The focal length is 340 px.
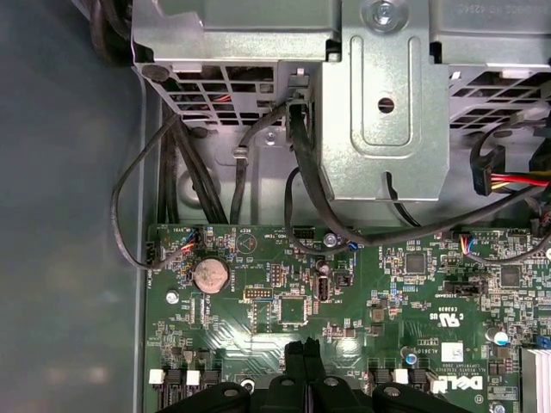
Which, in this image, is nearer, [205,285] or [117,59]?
[117,59]

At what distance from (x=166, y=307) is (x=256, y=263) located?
0.197 ft

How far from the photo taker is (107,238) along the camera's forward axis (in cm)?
16.4

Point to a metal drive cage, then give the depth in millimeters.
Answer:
(379, 95), 127 millimeters

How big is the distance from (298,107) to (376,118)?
3.8 centimetres

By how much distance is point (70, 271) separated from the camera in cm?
13.5

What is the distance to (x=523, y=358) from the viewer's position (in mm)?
200

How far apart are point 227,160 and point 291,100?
0.268 ft

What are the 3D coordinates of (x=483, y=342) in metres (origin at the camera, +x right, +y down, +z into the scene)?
(0.126, 0.079, 0.203)

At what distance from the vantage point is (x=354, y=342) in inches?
8.01

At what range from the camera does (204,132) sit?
22.3cm

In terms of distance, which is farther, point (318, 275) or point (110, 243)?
point (318, 275)

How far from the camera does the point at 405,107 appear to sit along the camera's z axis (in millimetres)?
126

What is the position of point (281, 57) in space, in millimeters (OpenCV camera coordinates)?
(3, -59, 130)

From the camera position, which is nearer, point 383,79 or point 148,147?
point 383,79

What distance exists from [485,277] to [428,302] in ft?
0.125

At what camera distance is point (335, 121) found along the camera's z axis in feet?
0.415

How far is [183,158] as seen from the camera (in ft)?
0.712
